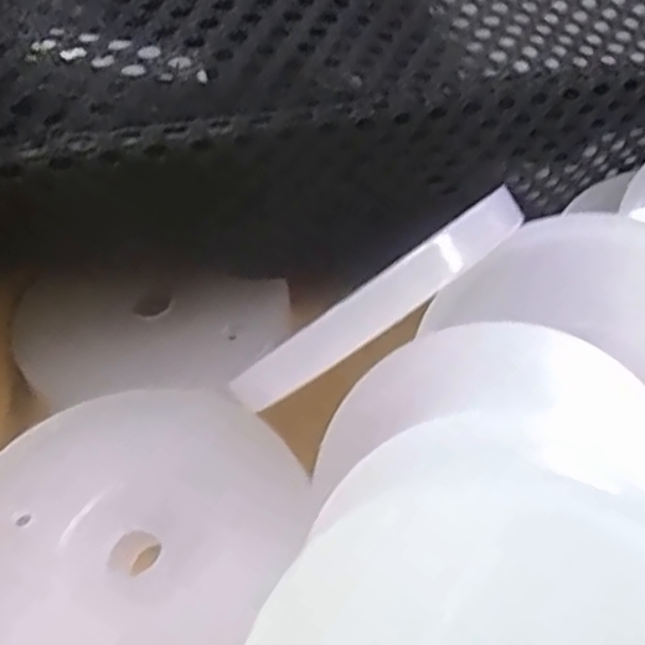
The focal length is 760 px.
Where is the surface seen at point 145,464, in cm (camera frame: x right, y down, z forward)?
(-2.7, 2.2, 11.7)

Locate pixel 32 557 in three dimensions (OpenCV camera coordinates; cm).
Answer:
(-4.2, 3.4, 11.0)

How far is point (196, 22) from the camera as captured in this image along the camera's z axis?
0.118 m

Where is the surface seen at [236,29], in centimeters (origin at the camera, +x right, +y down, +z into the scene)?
(-1.3, -4.4, 11.9)

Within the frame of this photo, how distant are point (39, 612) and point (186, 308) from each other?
0.193ft

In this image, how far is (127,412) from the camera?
12.2 cm

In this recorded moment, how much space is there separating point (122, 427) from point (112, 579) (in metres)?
0.024

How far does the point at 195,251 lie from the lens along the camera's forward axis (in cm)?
13.6

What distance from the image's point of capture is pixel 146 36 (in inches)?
4.66

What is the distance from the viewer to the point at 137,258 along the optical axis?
14.0 cm

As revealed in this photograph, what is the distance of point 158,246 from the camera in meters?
0.138

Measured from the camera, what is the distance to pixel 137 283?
0.142 m

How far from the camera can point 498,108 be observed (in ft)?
0.390

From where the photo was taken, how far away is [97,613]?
0.340 ft
